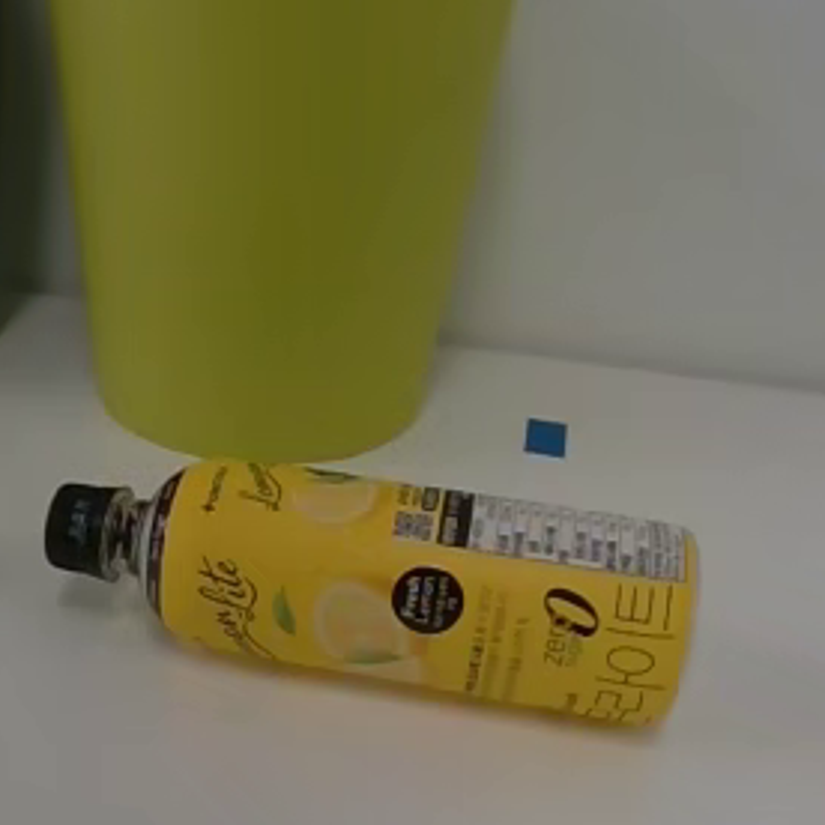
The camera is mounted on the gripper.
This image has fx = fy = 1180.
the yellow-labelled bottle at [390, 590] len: 20.3 cm
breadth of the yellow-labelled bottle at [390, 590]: 6.1 cm
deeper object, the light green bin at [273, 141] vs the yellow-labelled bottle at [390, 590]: the light green bin
